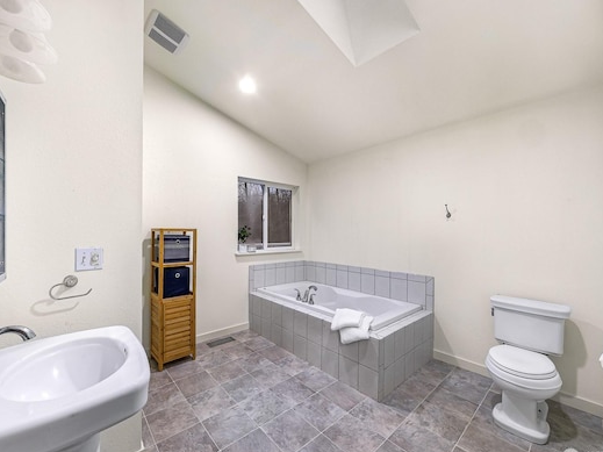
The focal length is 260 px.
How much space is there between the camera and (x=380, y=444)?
1.60m

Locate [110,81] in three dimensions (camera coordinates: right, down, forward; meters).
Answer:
(-1.01, -0.76, 1.29)

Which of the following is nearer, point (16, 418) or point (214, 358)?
point (16, 418)

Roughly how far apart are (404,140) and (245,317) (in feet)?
9.06

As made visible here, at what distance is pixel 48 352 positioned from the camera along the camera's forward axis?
0.91m

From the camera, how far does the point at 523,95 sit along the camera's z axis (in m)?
2.22

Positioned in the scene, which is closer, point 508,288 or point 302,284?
point 508,288

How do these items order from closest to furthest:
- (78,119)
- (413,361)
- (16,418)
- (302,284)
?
(16,418)
(78,119)
(413,361)
(302,284)

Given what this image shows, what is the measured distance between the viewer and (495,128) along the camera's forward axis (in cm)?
243

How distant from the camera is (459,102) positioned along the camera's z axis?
93.8 inches

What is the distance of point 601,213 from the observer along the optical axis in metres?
2.02

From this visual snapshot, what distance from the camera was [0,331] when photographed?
2.33ft

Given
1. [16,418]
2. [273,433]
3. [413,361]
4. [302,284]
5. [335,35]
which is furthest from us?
[302,284]

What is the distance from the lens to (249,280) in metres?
3.25

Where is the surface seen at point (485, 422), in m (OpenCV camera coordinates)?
(1.20, 1.31, 1.85)

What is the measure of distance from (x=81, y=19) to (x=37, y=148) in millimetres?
703

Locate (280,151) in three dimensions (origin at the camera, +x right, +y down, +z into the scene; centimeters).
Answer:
(-33, -103, 365)

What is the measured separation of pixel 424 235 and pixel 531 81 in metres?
1.40

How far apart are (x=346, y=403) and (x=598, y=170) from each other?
7.91ft

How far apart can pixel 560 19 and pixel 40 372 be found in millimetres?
3115

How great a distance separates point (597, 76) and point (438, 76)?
96cm

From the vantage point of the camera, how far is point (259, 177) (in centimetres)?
339

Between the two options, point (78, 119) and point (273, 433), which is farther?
point (273, 433)
